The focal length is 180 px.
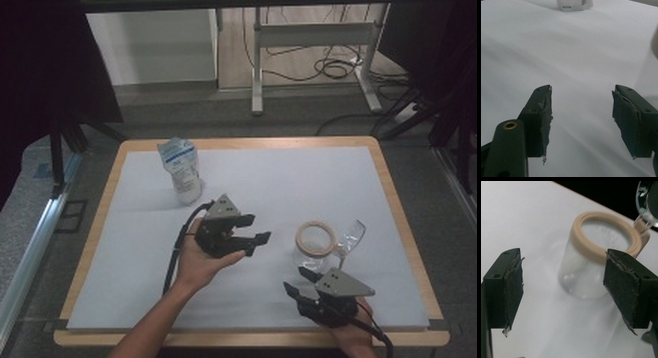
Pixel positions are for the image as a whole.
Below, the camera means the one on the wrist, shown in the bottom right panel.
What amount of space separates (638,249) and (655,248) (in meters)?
0.194

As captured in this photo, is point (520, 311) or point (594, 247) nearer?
point (594, 247)

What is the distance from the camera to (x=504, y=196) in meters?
0.366

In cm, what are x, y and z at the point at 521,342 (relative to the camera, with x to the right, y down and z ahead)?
(-5.5, 8.3, 19.7)

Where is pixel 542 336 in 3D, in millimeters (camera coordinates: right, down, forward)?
(-32, 79, 207)

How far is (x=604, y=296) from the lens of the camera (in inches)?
10.40

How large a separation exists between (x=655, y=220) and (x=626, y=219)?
22.9cm

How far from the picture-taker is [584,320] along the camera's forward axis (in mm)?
233

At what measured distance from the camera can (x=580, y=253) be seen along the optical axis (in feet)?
0.638

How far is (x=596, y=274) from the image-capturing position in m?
0.207

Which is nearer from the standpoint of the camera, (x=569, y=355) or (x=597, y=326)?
(x=569, y=355)

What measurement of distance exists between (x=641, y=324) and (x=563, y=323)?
15.0cm

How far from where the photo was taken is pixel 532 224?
328 millimetres

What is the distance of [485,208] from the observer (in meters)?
0.327

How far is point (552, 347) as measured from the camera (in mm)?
202

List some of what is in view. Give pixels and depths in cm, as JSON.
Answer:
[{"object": "jar", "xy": [595, 256], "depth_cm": 18.4}]

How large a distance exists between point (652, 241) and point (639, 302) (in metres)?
0.340

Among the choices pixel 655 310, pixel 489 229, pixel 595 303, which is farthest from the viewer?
pixel 489 229
